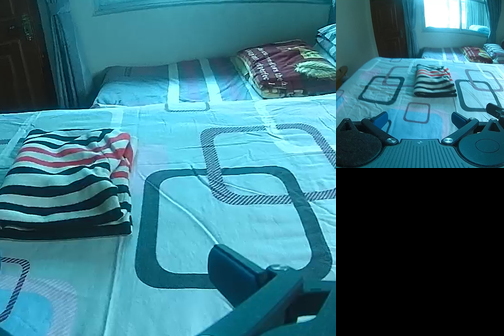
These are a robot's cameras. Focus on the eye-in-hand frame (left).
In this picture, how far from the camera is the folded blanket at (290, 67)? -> 156.1 cm
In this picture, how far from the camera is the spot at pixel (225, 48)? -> 211.5 cm
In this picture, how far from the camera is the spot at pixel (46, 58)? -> 213.6 cm
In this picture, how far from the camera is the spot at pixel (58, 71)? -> 206.8 cm
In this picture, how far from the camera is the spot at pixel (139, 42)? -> 209.5 cm
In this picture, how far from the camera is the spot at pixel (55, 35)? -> 194.8 cm
